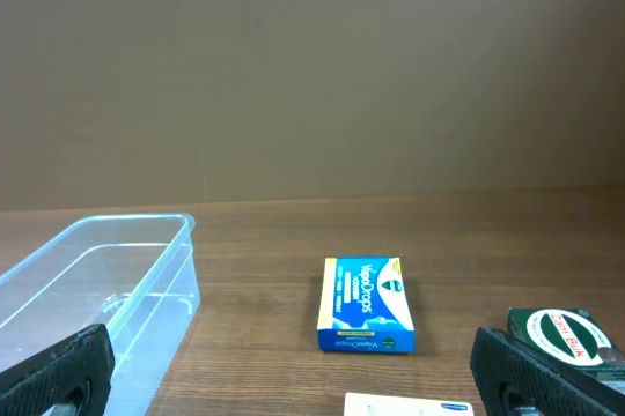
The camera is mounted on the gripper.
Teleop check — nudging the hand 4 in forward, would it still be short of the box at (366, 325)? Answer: yes
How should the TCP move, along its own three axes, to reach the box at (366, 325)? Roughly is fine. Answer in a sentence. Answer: Shift 2 in right, 6 in down and 7 in forward.
